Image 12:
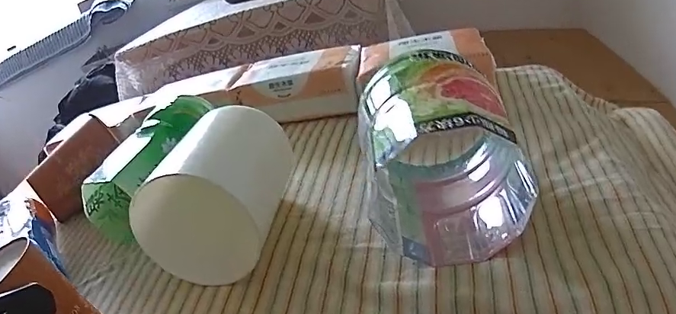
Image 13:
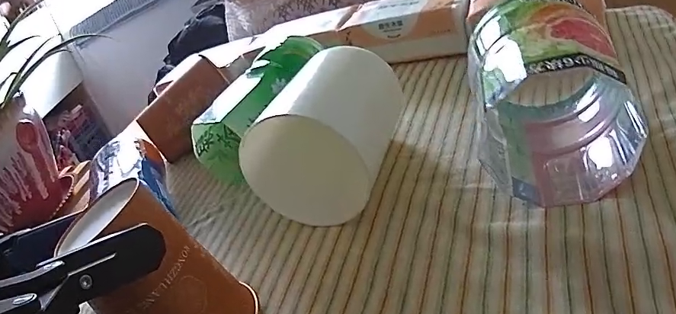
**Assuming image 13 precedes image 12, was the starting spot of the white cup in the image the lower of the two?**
No

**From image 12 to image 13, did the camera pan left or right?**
Left

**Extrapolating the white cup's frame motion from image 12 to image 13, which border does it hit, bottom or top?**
Top

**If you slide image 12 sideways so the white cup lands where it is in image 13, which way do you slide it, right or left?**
Right

